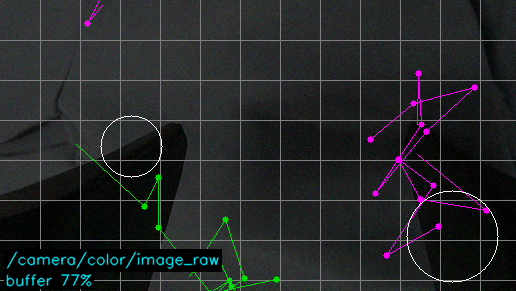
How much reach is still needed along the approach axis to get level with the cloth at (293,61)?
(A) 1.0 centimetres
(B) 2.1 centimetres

B

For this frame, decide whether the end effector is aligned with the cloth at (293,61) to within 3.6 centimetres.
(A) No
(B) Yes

B

